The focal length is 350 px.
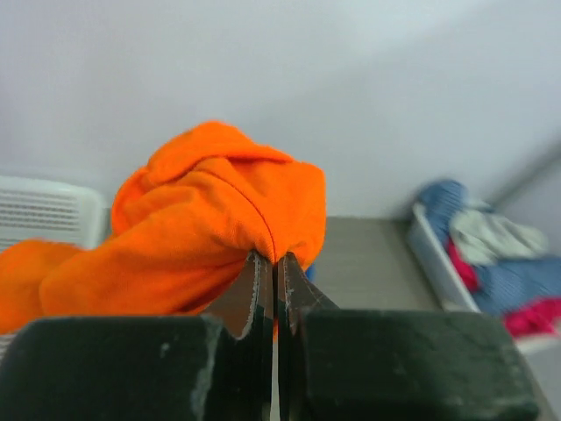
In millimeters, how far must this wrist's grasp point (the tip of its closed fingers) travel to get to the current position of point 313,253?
17

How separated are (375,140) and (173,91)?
0.364 meters

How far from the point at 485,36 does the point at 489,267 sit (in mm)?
450

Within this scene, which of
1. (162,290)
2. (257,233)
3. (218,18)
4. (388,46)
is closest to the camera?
(257,233)

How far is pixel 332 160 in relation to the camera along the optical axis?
663 millimetres

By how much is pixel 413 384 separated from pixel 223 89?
509 millimetres

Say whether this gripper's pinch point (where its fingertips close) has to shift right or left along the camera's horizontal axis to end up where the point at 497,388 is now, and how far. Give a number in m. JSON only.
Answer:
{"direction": "right", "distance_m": 0.022}

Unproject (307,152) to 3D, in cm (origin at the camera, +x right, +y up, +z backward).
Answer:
(4.7, 11.0, -63.0)

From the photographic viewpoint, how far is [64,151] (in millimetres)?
529

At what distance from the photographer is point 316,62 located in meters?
0.485

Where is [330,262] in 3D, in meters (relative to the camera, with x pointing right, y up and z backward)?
(0.106, -0.109, -0.749)

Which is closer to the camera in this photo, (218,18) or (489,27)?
(218,18)

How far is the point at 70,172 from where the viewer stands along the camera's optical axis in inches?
22.31

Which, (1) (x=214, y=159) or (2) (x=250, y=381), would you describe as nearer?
(2) (x=250, y=381)

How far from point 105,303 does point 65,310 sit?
18 mm

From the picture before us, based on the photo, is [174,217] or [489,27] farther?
[489,27]

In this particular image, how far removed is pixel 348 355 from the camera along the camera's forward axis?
0.104 feet

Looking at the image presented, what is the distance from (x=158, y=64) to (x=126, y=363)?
0.484m

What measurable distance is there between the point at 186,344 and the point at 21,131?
0.596 metres

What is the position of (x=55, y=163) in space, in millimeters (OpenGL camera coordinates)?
(-361, 78, -545)

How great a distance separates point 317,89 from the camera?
0.522 metres

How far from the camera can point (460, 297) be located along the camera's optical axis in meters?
0.690

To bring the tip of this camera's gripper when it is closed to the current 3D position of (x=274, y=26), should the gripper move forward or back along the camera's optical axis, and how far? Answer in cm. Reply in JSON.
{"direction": "forward", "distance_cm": 28.4}

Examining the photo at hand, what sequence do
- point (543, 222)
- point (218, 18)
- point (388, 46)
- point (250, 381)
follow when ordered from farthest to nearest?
point (543, 222)
point (388, 46)
point (218, 18)
point (250, 381)

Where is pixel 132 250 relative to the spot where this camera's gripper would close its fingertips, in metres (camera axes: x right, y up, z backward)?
(-0.062, 0.002, -0.001)

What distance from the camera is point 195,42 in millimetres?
430

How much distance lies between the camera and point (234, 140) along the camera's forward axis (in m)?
0.159
